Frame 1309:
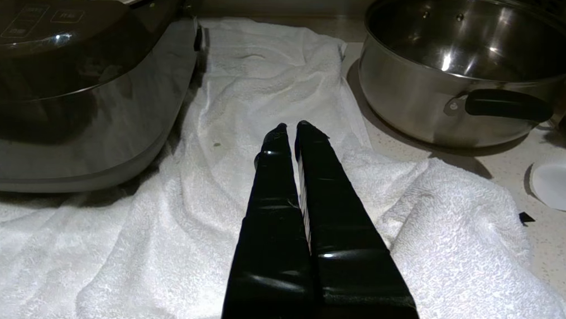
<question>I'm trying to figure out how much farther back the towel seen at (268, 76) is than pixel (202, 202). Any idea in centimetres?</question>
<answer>15.8</answer>
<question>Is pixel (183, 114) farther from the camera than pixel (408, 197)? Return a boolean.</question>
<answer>True</answer>
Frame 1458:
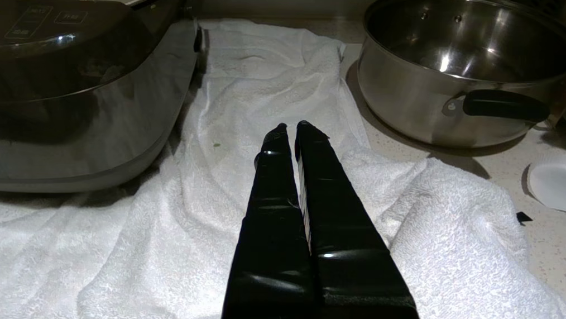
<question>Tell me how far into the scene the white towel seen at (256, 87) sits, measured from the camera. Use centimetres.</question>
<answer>51.2</answer>
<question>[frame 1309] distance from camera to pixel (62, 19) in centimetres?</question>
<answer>25.6</answer>
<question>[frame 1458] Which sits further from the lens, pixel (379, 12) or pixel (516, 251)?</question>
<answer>pixel (379, 12)</answer>
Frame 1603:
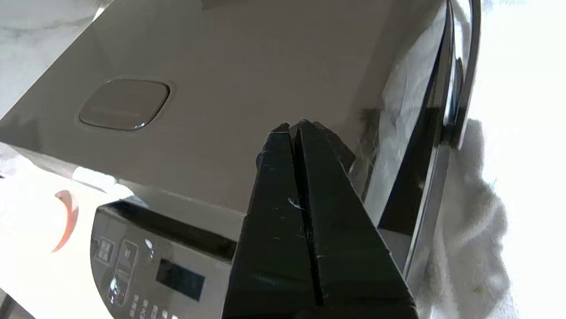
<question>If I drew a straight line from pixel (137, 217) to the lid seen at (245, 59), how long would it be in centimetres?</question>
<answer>16.0</answer>
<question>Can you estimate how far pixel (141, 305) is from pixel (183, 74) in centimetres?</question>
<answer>16.6</answer>
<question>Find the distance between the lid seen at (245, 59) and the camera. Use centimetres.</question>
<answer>19.6</answer>
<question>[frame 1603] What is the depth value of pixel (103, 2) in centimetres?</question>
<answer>75.0</answer>
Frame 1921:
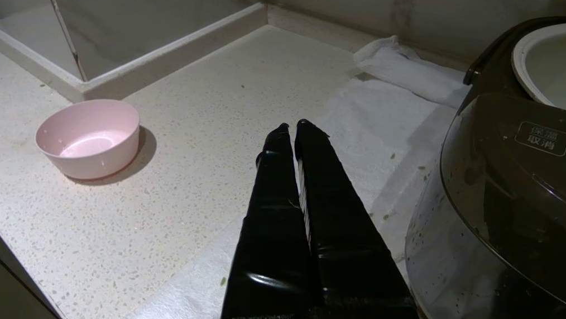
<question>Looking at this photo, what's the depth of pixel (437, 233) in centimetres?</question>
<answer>23.1</answer>
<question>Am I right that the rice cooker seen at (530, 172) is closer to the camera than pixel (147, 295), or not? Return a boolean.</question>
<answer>True</answer>
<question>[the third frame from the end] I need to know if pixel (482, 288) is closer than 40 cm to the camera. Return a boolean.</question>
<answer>True</answer>
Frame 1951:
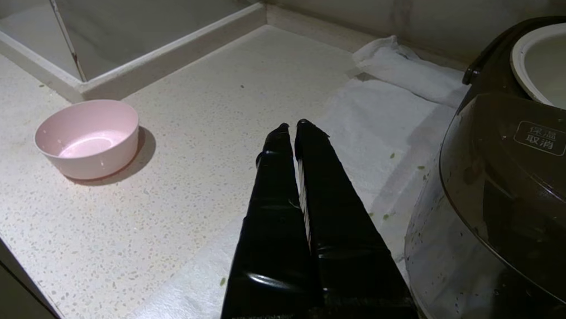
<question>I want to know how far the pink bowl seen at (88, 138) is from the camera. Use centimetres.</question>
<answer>47.4</answer>
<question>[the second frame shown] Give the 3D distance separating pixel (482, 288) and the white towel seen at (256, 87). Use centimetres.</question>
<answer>36.6</answer>
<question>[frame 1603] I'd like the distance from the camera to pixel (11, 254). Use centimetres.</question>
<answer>66.0</answer>
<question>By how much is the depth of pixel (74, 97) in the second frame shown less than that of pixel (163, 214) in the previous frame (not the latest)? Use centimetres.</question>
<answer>12.6</answer>
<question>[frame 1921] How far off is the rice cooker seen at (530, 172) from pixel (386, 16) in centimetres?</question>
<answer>51.6</answer>
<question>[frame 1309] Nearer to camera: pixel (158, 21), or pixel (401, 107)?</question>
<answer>pixel (158, 21)</answer>
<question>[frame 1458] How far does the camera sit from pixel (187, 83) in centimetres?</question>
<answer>42.8</answer>
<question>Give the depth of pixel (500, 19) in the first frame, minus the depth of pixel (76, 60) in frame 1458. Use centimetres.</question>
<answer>25.2</answer>
